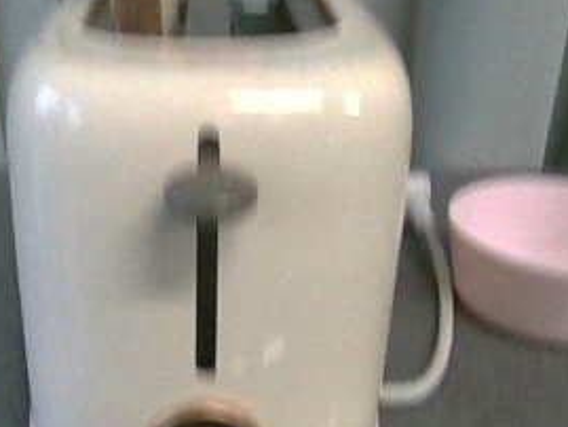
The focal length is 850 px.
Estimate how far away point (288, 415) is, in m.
0.273
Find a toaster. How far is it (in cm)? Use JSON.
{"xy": [207, 174], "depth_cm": 21.5}
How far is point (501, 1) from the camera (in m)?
0.545
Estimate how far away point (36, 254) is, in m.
0.256
